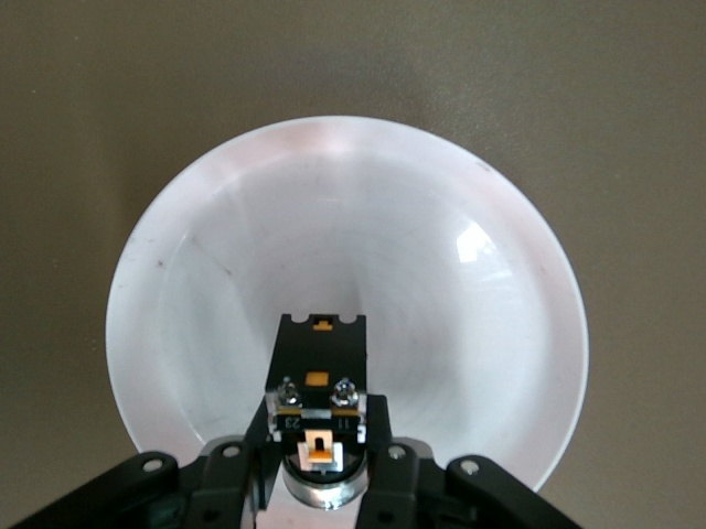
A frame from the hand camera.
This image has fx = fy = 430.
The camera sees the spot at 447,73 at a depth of 0.157 metres.
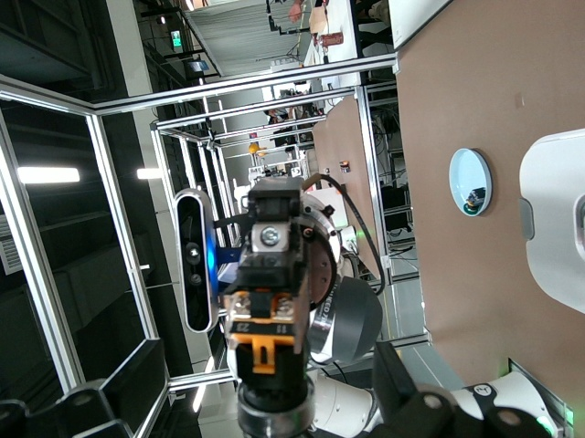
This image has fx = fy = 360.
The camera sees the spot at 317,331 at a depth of 0.391 metres.
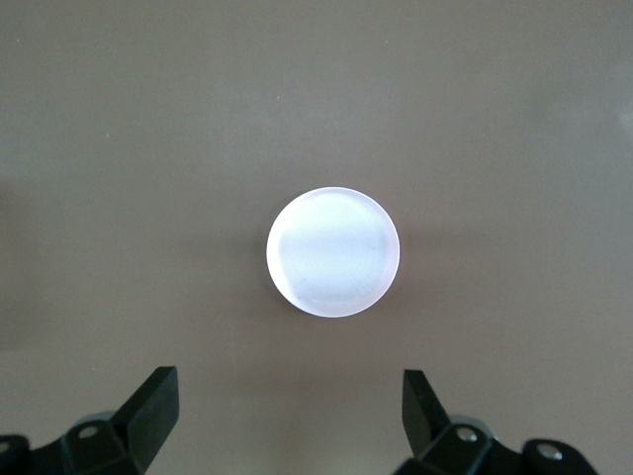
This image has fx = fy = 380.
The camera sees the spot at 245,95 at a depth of 0.513 metres.
